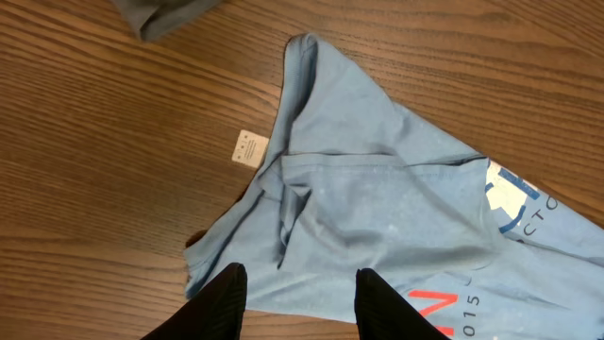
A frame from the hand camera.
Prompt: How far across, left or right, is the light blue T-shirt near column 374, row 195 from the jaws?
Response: right: 64 mm

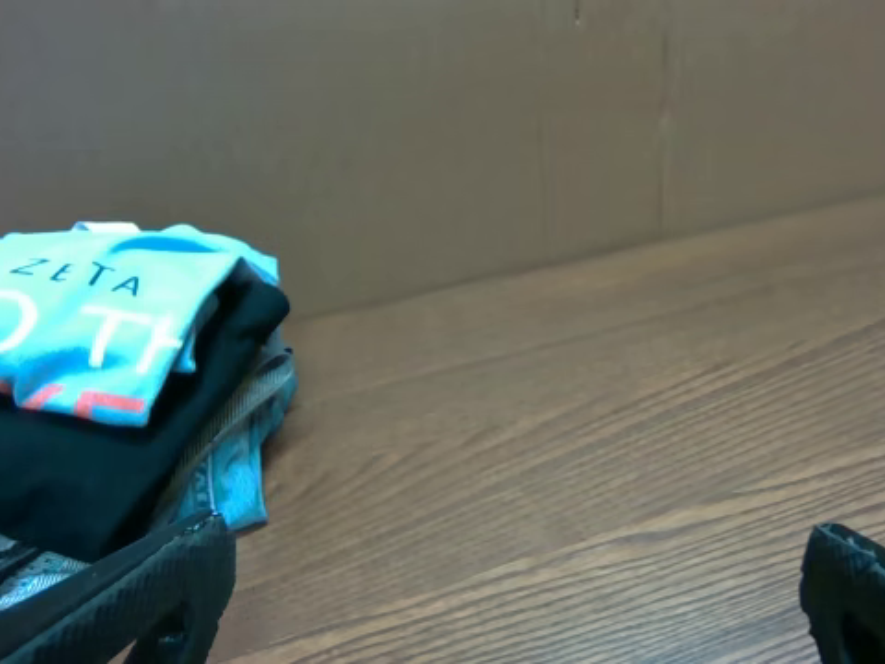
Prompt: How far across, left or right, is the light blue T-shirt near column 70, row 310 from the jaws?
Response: left: 219 mm

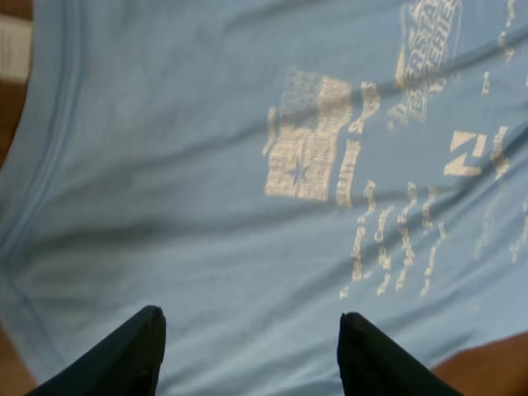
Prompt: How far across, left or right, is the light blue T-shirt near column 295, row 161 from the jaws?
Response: right: 28 mm

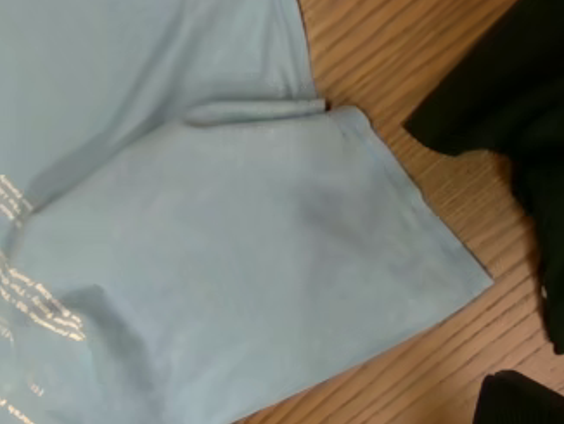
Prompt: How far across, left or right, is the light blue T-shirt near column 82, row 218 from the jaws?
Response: left: 95 mm

